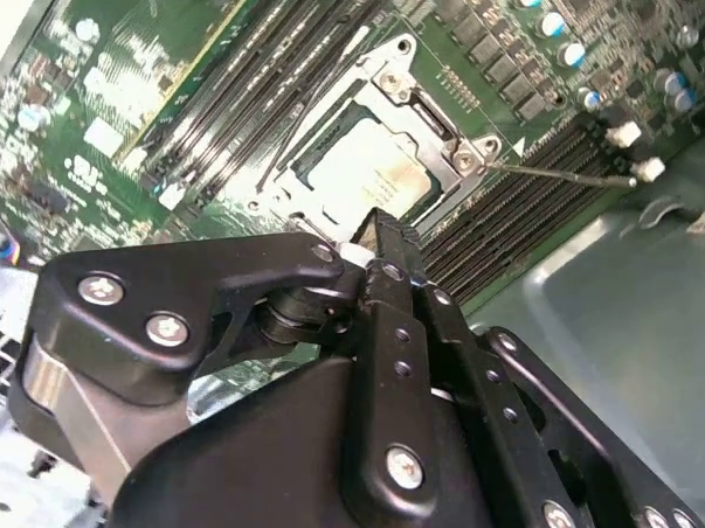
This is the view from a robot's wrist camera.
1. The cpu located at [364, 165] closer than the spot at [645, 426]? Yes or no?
No.
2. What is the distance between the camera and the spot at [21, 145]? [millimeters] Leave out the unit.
204
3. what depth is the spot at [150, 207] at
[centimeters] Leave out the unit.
21.8
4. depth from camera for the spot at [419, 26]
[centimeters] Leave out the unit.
18.2
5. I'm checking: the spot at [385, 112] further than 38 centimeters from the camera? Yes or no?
No.
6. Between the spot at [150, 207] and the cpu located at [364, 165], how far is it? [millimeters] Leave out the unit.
103
